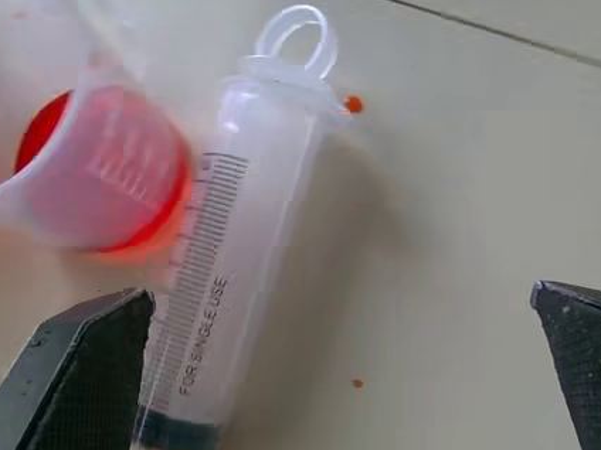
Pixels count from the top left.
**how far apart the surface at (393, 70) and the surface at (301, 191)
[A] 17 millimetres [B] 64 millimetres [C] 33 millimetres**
B

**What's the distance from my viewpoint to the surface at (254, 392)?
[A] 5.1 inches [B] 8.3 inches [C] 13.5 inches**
B

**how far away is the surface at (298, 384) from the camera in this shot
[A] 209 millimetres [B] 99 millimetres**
A

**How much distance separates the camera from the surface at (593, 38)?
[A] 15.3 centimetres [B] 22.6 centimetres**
B

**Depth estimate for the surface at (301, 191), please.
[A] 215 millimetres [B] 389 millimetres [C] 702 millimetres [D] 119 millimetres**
A

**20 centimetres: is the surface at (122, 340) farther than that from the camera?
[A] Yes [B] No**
B

